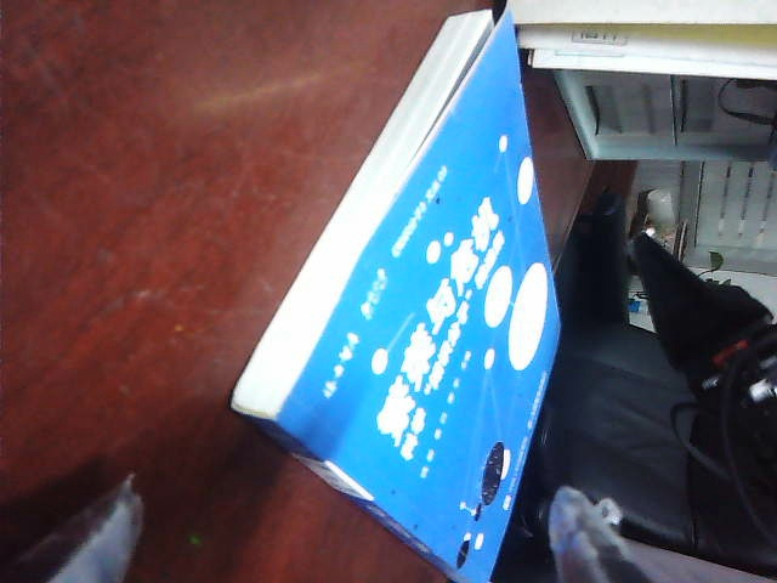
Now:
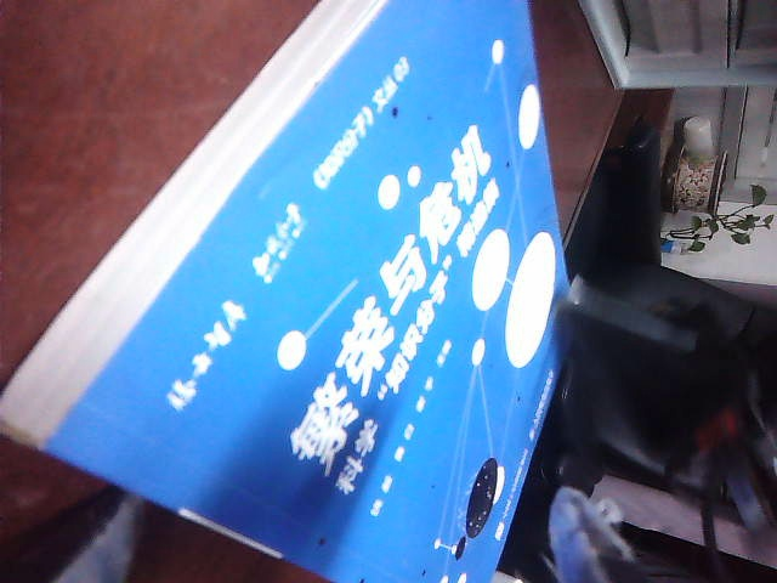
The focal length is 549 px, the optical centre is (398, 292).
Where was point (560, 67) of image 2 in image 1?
[547, 142]
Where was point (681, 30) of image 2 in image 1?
[639, 117]
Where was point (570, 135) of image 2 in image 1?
[554, 194]
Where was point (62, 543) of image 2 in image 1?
on the gripper
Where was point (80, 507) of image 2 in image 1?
on the gripper
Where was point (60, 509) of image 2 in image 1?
on the gripper
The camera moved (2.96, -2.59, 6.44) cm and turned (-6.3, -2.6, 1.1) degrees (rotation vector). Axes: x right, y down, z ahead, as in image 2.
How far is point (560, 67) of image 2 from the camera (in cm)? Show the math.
Same point in image 1: (547, 142)
Lens distortion: small
Corrected for the turn = (547, 142) rotated by (6.3, 2.6, -1.1) degrees = (577, 69)
Shift in x = 577 - 560 = 17 px
Pixels from centre = 577 - 398 = 179 px
Depth = (focal length * move right - pixels from centre * move ahead) / shift = (549 * 2.96 - 179 * 6.44) / 17 = (1625.04 - 1152.76) / 17 = 472.28 / 17 = 27.8 cm
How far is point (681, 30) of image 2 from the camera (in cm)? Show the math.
Same point in image 1: (639, 117)
Lens distortion: small
Corrected for the turn = (639, 117) rotated by (6.3, 2.6, -1.1) degrees = (677, 38)
Shift in y = 38 - 30 = 8 px, too small to triangulate
Estimated depth: about 33.0 cm
